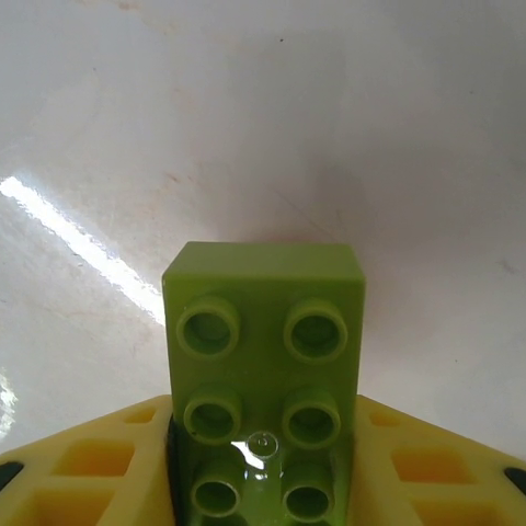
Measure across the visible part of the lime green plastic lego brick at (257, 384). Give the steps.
Physical size ≈ 3.2 cm
Edge pixels: (172, 384), (356, 384)
Size in pixels = 356 − 172 = 184 px
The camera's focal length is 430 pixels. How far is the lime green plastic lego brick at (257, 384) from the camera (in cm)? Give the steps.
Depth = focal length × physical size ÷ size in pixels = 430 × 3.2 ÷ 184 = 7.5 cm
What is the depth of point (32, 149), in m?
0.116
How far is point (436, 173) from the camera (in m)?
0.112
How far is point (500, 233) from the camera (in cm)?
11.7
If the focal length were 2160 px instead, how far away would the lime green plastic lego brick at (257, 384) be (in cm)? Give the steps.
Depth = focal length × physical size ÷ size in pixels = 2160 × 3.2 ÷ 184 = 37.6 cm
